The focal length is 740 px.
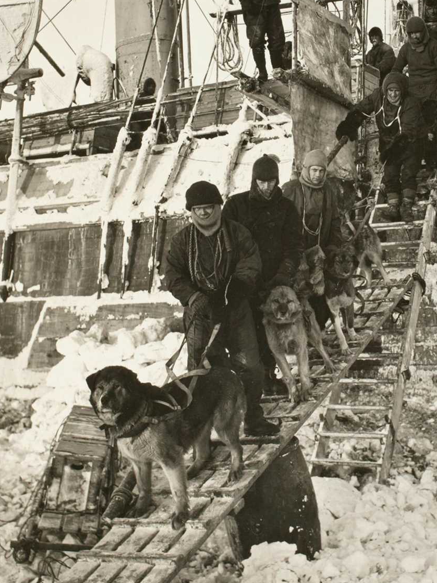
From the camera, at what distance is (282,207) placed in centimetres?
537

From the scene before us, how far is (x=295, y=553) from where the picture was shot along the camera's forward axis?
490cm

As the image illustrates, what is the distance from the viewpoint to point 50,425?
863 centimetres

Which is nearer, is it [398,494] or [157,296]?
[398,494]

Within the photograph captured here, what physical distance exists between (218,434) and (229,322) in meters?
0.80

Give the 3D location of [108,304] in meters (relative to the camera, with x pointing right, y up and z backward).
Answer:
(-1.59, -0.18, -10.86)

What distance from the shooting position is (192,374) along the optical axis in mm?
4134

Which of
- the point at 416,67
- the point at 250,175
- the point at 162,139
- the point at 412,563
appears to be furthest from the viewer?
the point at 162,139

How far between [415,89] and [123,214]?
4775mm

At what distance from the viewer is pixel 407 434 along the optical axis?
26.1 ft

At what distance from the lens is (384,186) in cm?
873

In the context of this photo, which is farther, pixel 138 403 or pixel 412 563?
pixel 412 563

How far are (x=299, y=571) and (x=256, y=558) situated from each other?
35 cm

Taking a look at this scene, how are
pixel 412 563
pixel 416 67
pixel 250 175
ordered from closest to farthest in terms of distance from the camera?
pixel 412 563
pixel 416 67
pixel 250 175

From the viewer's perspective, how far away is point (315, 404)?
5311 millimetres

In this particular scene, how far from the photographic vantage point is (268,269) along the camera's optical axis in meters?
5.43

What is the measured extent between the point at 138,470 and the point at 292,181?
3180 millimetres

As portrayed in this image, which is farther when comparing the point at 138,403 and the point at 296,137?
the point at 296,137

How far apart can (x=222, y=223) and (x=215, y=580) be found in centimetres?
215

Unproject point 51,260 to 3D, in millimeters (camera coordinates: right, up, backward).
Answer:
(-2612, 495, -11794)

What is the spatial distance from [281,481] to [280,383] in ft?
3.40

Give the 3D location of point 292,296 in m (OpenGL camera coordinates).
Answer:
(0.52, -0.04, -5.15)

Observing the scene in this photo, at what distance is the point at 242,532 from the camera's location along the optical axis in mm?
5130
